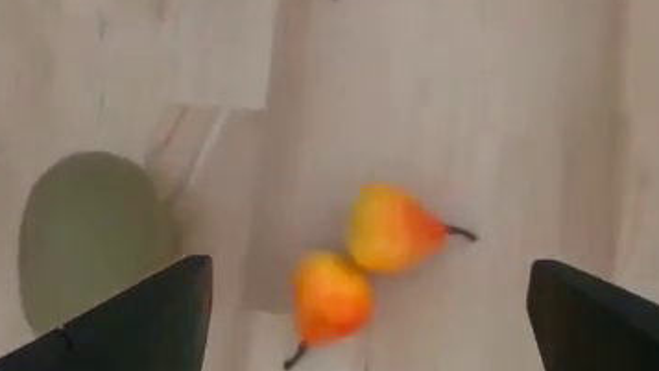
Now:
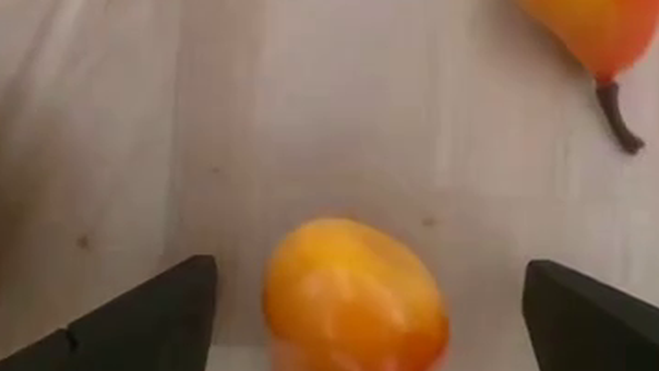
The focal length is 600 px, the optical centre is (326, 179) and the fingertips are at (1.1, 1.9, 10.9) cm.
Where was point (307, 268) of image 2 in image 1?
[310, 270]
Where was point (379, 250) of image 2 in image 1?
[341, 266]
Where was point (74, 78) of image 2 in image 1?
[208, 178]
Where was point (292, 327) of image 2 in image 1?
[304, 297]
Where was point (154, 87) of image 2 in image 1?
[245, 184]
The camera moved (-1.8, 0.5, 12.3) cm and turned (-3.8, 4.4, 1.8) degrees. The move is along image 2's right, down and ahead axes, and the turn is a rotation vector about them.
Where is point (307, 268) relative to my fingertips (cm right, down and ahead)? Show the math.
Same point in image 1: (310, 270)
Lens distortion: small
With the camera's turn undone = (310, 270) rotated by (3.8, -4.4, -1.8) degrees = (266, 231)
Disparity in x = 266 − 307 = -41 px
Pixels from centre = 266 − 326 = -60 px
Depth = (focal length × move right − pixels from centre × move ahead) / disparity = (600 × (-1.8) − (-60) × 12.3) / (-41) = (-1080 − (-738)) / (-41) = -342 / (-41) = 8.3 cm
Right of the camera = (x − centre x) × depth / focal length = (307 − 326) × 8.3 / 600 = -0.3 cm
Down from the camera = (y − centre y) × depth / focal length = (268 − 179) × 8.3 / 600 = 1.2 cm
Offset = (right, down, depth) − fingertips = (-0.3, 1.2, 8.3) − (1.1, 1.9, 10.9) = (-1.4, -0.7, -2.6) cm
Would the fingertips close on that exact spot? maybe
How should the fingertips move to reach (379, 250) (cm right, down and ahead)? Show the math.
Same point in image 1: (341, 266)
Lens distortion: small
With the camera's turn undone = (341, 266) rotated by (3.8, -4.4, -1.8) degrees = (297, 226)
Disparity in x = 297 − 379 = -82 px
Pixels from centre = 297 − 326 = -29 px
Depth = (focal length × move right − pixels from centre × move ahead) / disparity = (600 × (-1.8) − (-29) × 12.3) / (-82) = (-1080 − (-356.7)) / (-82) = -723.3 / (-82) = 8.8 cm
Right of the camera = (x − centre x) × depth / focal length = (379 − 326) × 8.8 / 600 = 0.8 cm
Down from the camera = (y − centre y) × depth / focal length = (250 − 179) × 8.8 / 600 = 1.0 cm
Offset = (right, down, depth) − fingertips = (0.8, 1.0, 8.8) − (1.1, 1.9, 10.9) = (-0.3, -0.9, -2.1) cm
Would the fingertips close on that exact spot? maybe
